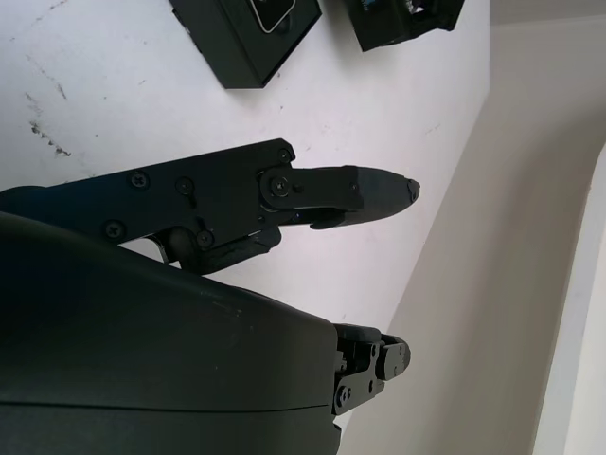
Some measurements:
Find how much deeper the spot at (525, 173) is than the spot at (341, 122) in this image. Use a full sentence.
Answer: The distance from the camera to the spot at (525, 173) exceeds that to the spot at (341, 122) by 71.6 cm.
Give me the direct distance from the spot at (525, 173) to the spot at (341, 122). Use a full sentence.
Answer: The direct distance between the spot at (525, 173) and the spot at (341, 122) works out to 95.0 cm.
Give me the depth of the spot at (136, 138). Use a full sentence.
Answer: The estimated depth of the spot at (136, 138) from the camera is 22.7 cm.
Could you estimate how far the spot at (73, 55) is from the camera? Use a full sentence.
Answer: The estimated depth of the spot at (73, 55) from the camera is 18.9 cm.
